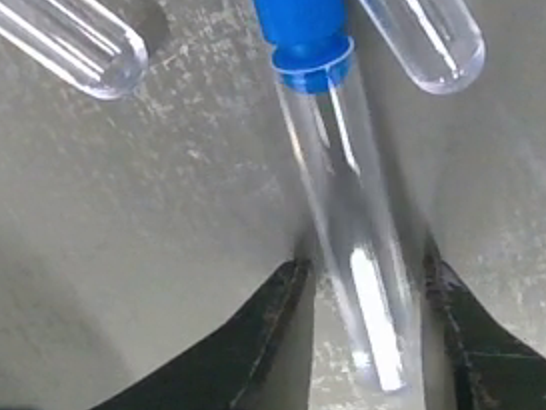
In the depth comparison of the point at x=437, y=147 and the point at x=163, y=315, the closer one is the point at x=437, y=147.
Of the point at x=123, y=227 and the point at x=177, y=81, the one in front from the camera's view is the point at x=177, y=81.
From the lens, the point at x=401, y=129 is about 13 cm away.
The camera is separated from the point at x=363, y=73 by 12 cm.
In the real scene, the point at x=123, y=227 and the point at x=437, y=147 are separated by 6 cm, point to point.
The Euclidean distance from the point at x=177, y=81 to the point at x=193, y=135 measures 1 cm.
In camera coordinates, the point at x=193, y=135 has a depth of 14 cm.
